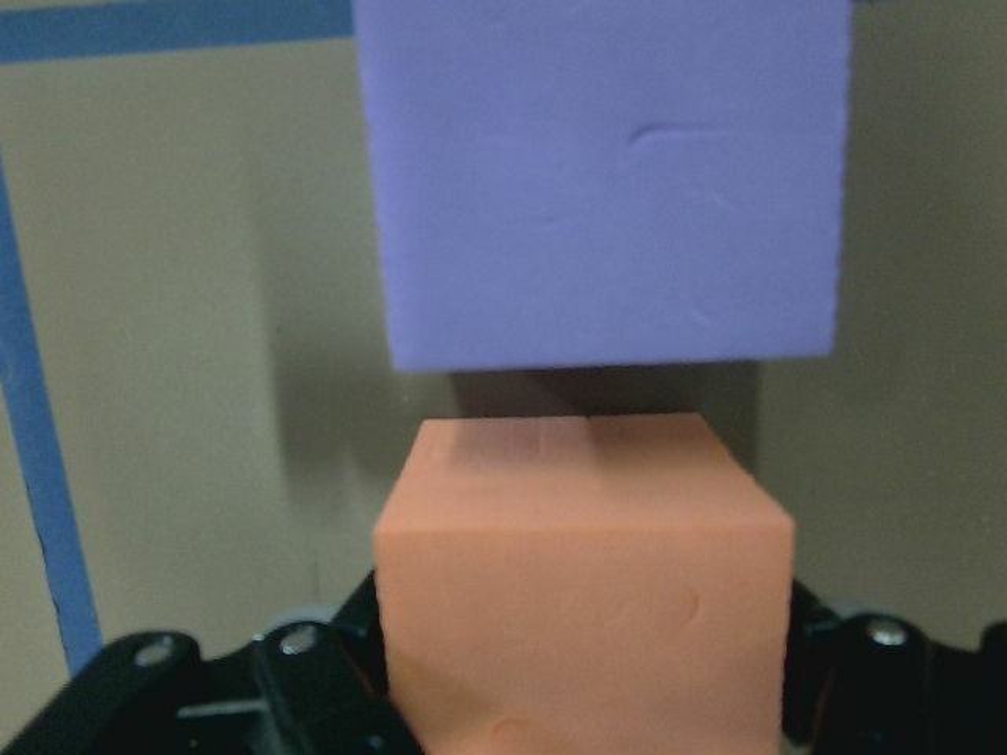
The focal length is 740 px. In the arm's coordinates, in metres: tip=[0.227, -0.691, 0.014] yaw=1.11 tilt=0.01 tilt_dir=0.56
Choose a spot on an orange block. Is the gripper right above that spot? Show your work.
Orange block: pixel (586, 573)
Spot straight below the gripper: (569, 553)
Offset right in the picture ≈ 0.000 m
Offset up in the picture ≈ 0.020 m (measured in the arm's xy plane; from this camera angle, the point appears below the landing spot)
Picture right, in the arm's axes = (cos(yaw), sin(yaw)) = (cos(1.11), sin(1.11)) = (0.445, 0.896)
Picture up, in the arm's axes = (-sin(yaw), cos(yaw)) = (-0.896, 0.445)
Move = offset right × picture right + offset up × picture up = 0.000 × (0.445, 0.896) + 0.020 × (-0.896, 0.445) = (-0.018, 0.009) m
Goal = tip + move = (0.227, -0.691) + (-0.018, 0.009) = (0.209, -0.682) m
Length of the move = √((-0.018)² + 0.009²) = 0.02012 m
Lined up (within 0.02 m)? 0.02012 ≥ 0.02, so no
